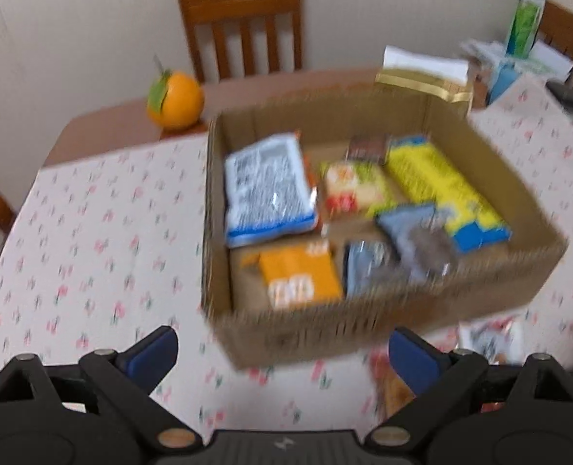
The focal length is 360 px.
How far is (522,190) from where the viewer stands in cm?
25.4

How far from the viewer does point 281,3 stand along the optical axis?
986mm

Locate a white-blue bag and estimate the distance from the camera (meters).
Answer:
[269, 191], 0.314 meters

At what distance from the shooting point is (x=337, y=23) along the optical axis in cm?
112.1

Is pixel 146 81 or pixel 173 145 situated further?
pixel 146 81

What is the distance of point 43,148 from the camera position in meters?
1.250

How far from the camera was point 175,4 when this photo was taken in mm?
983

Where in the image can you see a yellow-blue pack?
[444,186]

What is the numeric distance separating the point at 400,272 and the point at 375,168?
0.124 m

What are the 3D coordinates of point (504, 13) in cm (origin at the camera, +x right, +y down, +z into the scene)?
(88.4, -90.2, 108.2)

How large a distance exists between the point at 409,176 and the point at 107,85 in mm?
1211

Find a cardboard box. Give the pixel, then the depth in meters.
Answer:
(337,337), 0.224 meters

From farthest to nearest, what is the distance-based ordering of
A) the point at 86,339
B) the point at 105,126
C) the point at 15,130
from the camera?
the point at 15,130 → the point at 105,126 → the point at 86,339

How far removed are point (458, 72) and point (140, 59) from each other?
1063mm

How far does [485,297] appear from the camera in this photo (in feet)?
0.741

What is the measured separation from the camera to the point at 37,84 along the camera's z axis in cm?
104.9

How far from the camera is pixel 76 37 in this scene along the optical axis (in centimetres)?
97.3

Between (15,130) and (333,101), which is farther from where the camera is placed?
(15,130)

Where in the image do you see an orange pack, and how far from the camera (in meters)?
(303, 279), 0.248 meters

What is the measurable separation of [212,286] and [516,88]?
0.511 metres

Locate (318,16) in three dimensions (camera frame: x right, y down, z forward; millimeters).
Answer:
(111, -747, 1096)
